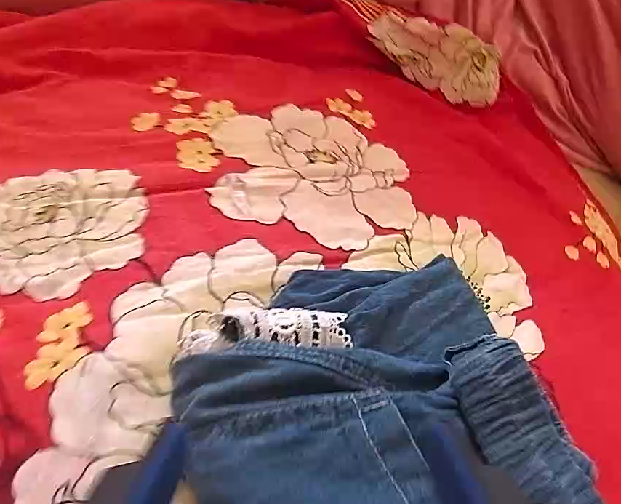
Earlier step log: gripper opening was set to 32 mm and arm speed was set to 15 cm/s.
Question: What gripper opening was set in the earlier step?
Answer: 32 mm

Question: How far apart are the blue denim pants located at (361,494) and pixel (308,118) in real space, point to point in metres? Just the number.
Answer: 0.316

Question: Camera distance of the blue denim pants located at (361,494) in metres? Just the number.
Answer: 0.131

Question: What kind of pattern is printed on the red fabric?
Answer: Large pale flowers and small yellow flowers

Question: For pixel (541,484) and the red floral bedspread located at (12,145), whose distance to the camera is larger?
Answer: red floral bedspread located at (12,145)

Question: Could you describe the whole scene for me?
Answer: A piece of blue denim clothing lies bunched or folded on a red fabric printed with large pale flowers and small yellow ones. A bit of white fabric with a black pattern shows among the denim, and pinkish-red cloth is visible at the upper right. The dark blue tips of a gripper reach in from the bottom edge.

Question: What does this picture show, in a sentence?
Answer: It shows blue denim clothing lying on a red floral fabric, with gripper tips at the bottom of the view.

